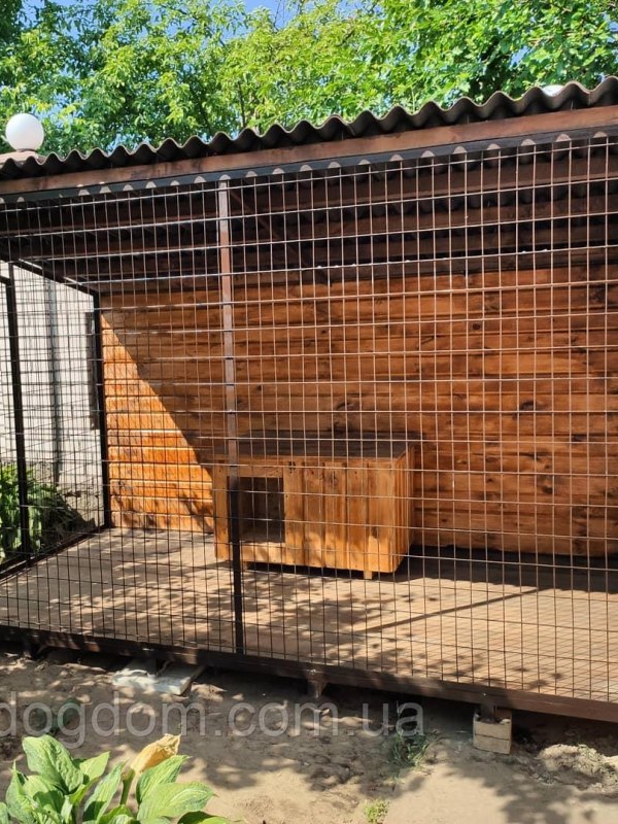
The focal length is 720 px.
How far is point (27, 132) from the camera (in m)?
4.844
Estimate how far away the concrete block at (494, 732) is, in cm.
320.9
